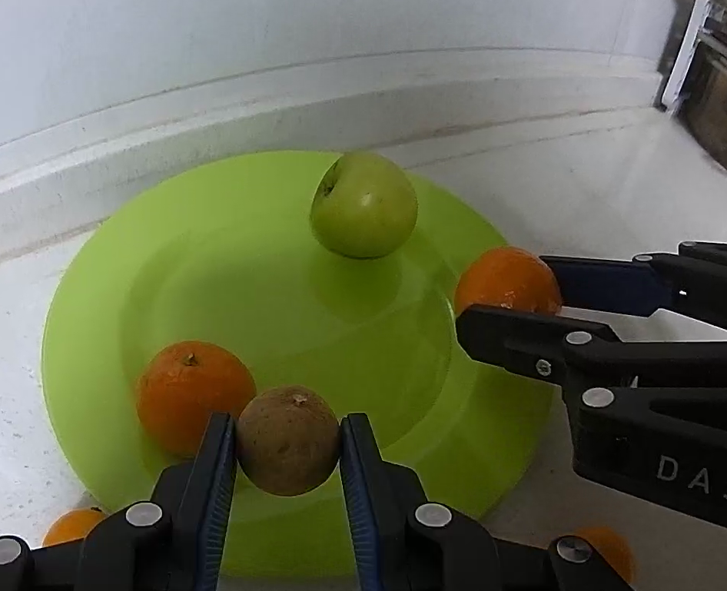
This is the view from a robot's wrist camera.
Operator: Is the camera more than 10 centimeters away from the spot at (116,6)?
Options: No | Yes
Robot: Yes
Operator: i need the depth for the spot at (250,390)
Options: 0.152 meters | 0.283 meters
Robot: 0.152 meters
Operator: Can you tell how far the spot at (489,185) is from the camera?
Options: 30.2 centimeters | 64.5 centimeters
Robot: 30.2 centimeters
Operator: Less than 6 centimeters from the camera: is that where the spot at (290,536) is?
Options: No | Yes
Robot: No
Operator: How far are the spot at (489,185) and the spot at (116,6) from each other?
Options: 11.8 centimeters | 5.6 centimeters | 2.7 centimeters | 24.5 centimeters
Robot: 24.5 centimeters
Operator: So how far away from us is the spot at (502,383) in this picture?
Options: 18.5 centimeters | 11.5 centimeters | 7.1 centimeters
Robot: 18.5 centimeters
